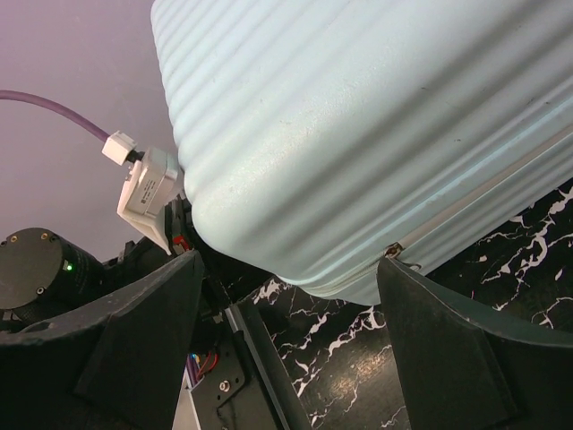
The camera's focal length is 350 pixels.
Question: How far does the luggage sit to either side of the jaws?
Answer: right: 3.0 cm

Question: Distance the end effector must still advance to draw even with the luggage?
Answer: 6.7 cm

